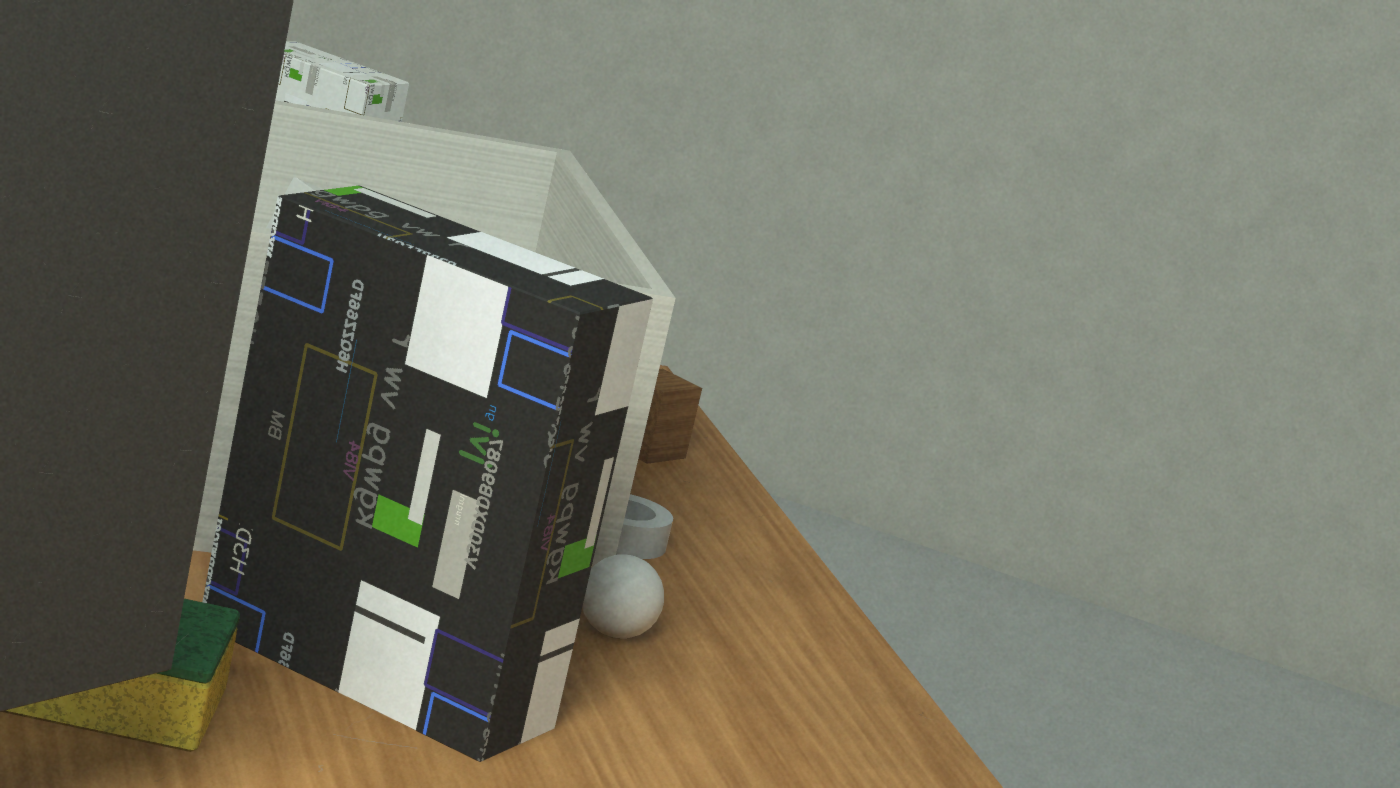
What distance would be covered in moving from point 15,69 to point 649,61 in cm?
348.8

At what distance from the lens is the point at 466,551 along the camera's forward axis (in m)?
1.186

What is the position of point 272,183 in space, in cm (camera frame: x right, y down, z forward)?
(-25.5, -12.6, 160.0)

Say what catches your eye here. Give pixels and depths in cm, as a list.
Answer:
- ball (623, 596): 135.0 cm

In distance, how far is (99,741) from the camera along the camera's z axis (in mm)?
1137

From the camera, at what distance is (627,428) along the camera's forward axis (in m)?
1.389

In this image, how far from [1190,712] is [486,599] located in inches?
112.76

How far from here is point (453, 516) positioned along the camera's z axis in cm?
118.7

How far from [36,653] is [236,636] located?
0.909 ft

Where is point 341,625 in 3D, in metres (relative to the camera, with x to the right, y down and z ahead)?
(-0.164, 0.106, 1.228)

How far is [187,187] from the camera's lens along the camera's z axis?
96.3 cm

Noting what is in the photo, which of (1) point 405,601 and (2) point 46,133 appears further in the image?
(1) point 405,601

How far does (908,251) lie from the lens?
13.953ft

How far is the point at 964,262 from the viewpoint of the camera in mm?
4225

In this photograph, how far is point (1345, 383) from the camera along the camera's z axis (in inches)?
159.69

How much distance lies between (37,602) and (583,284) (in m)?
0.307

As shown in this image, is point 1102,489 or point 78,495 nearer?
point 78,495

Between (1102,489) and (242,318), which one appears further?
(1102,489)
